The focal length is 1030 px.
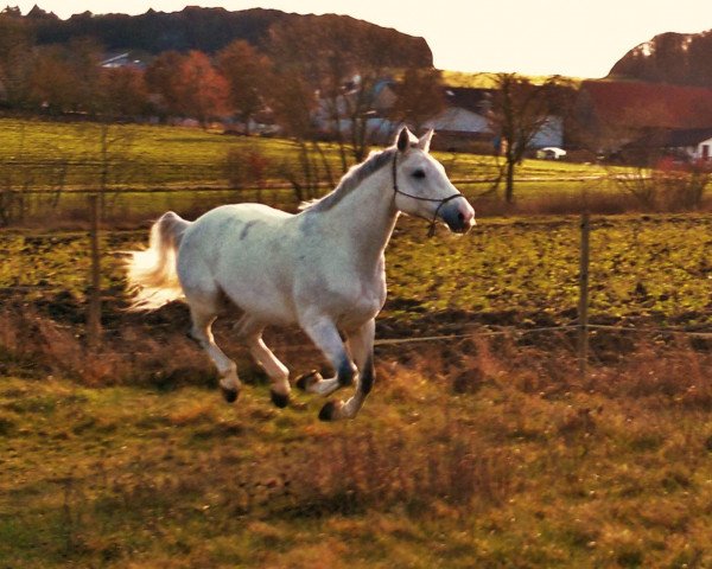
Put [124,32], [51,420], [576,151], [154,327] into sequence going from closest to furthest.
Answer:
[51,420], [154,327], [576,151], [124,32]

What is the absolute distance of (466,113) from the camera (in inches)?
1451

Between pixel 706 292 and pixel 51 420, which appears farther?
pixel 706 292

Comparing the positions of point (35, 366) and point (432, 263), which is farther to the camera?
point (432, 263)

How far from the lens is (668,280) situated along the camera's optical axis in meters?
14.5

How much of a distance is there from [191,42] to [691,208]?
46724mm

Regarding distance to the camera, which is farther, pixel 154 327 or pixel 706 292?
pixel 706 292

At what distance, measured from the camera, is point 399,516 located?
5.36 meters

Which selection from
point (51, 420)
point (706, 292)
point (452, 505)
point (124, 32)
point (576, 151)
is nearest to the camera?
point (452, 505)

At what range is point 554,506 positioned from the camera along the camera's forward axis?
18.3ft

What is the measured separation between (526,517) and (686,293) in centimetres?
880

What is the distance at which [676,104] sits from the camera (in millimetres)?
58844

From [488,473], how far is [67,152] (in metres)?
19.4

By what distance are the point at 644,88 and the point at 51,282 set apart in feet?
184

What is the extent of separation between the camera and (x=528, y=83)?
28.3 meters

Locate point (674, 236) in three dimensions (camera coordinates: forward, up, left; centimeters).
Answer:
(1961, 92, -609)

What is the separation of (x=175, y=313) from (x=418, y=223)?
8.45 m

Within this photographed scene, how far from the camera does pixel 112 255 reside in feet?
50.8

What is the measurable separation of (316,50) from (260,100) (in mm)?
3351

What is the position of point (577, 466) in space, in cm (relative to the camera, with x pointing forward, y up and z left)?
(629, -112, -136)

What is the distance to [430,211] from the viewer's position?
6.23 m

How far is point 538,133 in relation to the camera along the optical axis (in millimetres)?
28812

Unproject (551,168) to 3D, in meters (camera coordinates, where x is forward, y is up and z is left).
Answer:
(38.59, 4.35, -7.34)
